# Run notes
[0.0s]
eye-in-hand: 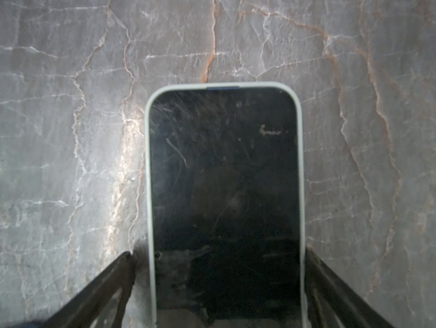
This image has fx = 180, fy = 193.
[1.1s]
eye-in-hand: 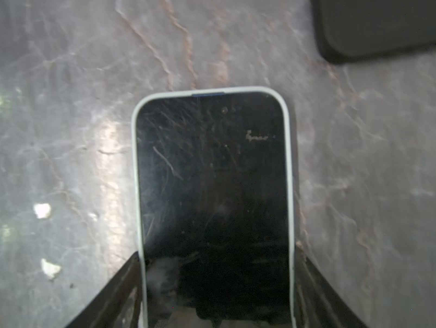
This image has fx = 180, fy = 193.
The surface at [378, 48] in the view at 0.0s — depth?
10.0cm

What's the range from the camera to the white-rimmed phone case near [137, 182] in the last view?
9.4cm

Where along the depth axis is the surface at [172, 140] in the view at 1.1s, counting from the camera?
9.2cm

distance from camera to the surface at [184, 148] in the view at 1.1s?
9.2cm

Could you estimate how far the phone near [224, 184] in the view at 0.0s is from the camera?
9.4cm

